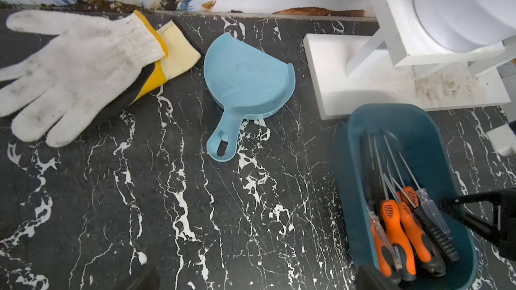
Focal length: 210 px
1. Which side of the photo is the dark teal plastic storage box near column 402, row 120 not on, right or left?
left
2. Does the dark teal plastic storage box near column 402, row 120 appear somewhere other than left of the photo's centre?
yes
